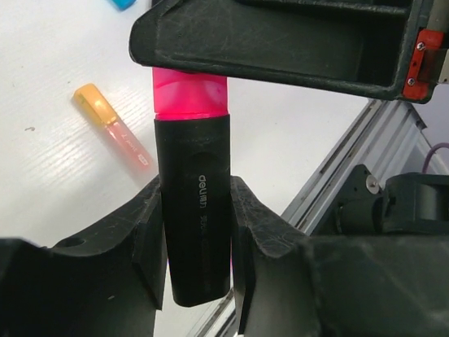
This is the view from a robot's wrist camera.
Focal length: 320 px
<question>Tell me how wide the cap at (89, 97) is.</question>
<answer>0.9 inches</answer>
<question>wondering how long the cap at (89, 97) is
(a) 1.7 inches
(b) 0.9 inches
(c) 3.3 inches
(d) 0.5 inches</question>
<answer>a</answer>
